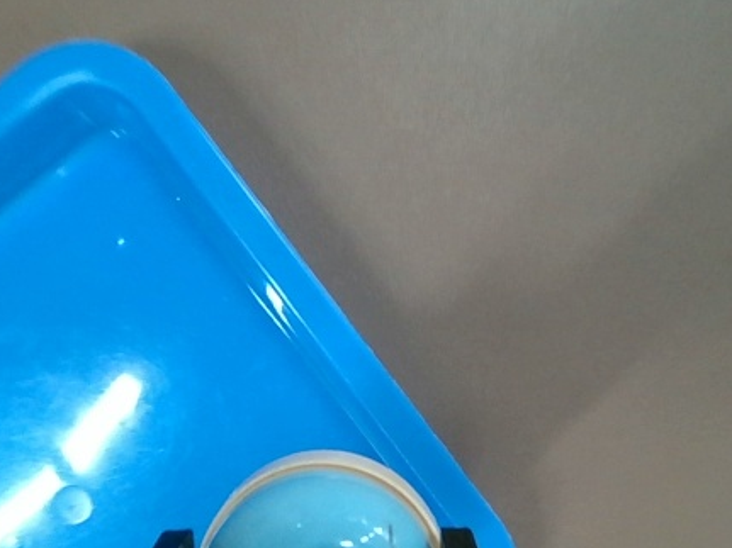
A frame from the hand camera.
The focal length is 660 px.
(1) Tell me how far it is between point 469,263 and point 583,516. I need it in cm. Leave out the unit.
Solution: 11.2
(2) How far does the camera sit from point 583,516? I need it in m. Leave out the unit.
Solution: 0.260
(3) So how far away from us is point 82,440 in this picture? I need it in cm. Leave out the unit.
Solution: 25.8
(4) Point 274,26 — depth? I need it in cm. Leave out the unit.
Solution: 25.9
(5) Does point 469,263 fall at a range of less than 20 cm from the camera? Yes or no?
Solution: no
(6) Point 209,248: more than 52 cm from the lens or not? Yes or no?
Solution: no
